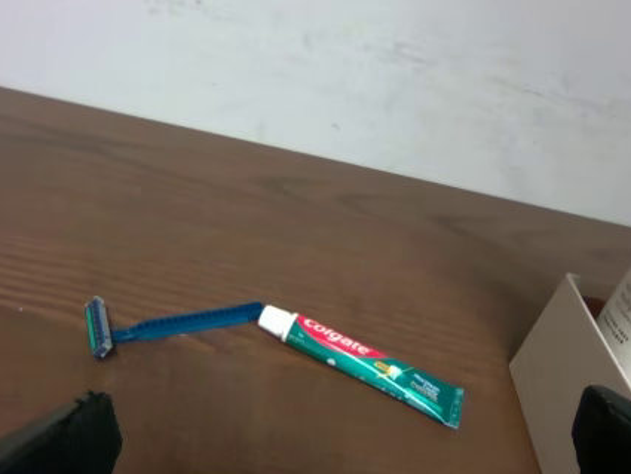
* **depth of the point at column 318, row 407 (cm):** 29.6
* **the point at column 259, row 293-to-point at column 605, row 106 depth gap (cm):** 18.9
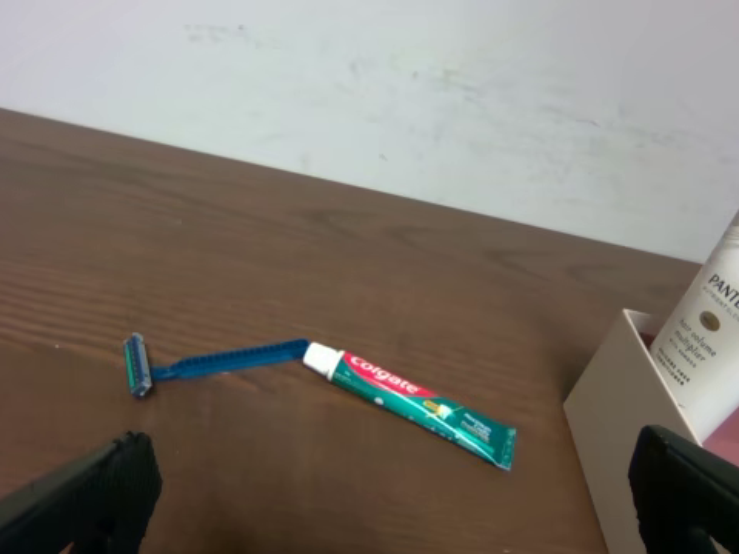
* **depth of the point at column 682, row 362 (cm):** 26.4
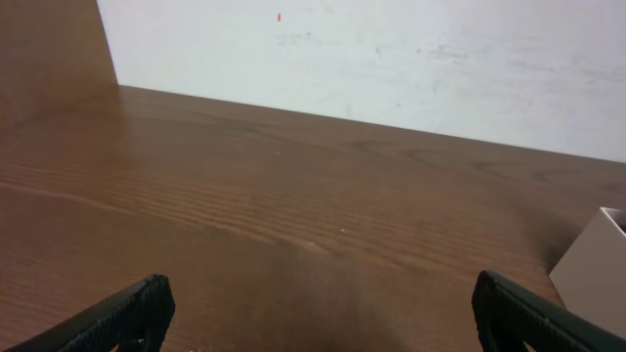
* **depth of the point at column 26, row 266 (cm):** 28.5
